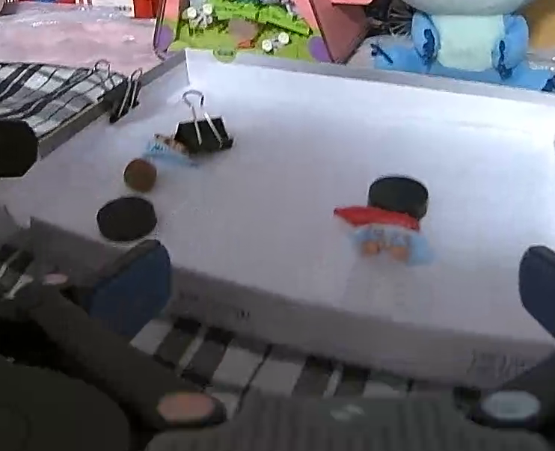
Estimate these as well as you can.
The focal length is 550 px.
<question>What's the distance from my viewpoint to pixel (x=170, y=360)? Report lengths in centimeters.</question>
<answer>About 23.3 centimeters.</answer>
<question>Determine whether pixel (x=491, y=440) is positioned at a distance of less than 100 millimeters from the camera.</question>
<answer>Yes.</answer>
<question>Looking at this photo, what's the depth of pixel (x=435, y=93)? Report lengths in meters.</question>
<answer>About 0.371 meters.</answer>
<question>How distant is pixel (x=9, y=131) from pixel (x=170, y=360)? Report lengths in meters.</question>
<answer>About 0.114 meters.</answer>
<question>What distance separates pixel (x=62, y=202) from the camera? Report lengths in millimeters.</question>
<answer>About 318 millimeters.</answer>
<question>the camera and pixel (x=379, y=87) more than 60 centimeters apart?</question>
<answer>No.</answer>
